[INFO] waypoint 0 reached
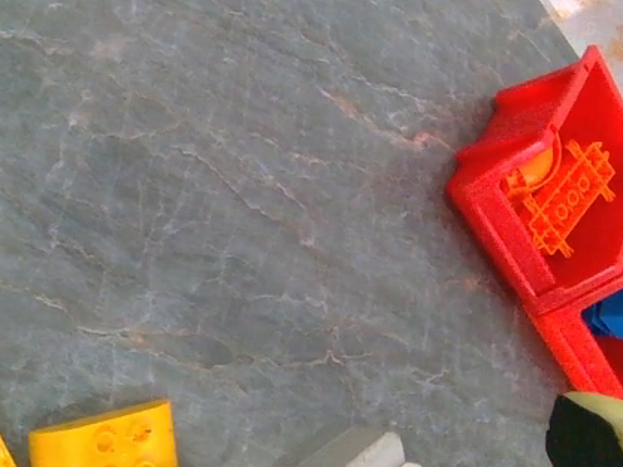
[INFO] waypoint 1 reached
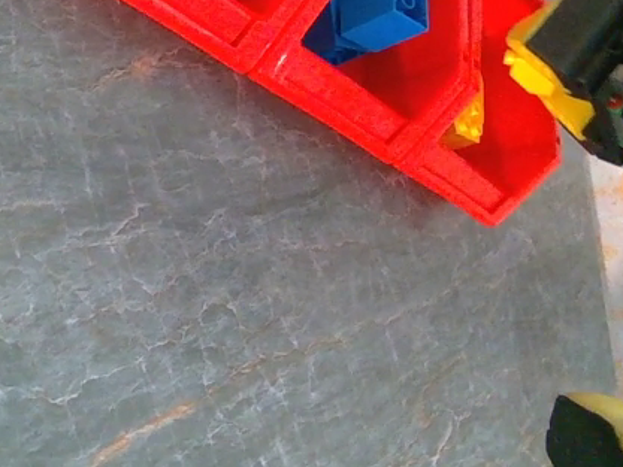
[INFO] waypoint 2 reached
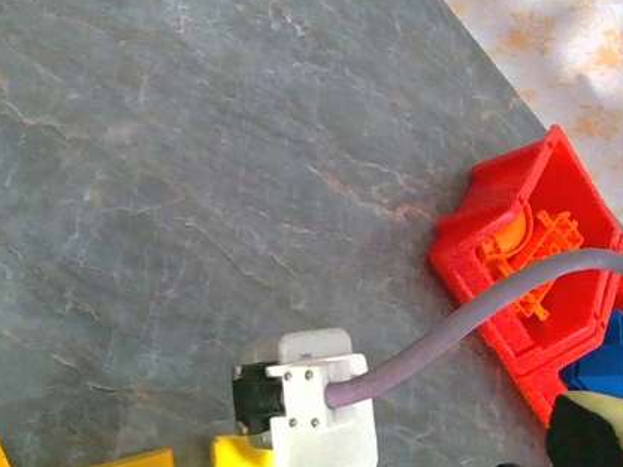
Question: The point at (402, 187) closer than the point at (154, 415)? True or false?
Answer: false

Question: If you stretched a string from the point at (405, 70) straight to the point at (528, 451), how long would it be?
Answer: 34.2 centimetres

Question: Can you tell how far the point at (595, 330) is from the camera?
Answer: 47.2 centimetres

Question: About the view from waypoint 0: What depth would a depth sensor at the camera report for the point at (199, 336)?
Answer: 29.4 centimetres

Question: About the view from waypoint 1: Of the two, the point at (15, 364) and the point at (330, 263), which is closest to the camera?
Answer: the point at (15, 364)

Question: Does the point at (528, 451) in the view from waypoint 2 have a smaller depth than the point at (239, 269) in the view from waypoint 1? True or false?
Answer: false

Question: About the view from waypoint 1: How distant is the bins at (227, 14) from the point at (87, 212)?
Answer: 11.5 centimetres

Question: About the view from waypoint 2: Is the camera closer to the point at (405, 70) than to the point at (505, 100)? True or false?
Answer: true

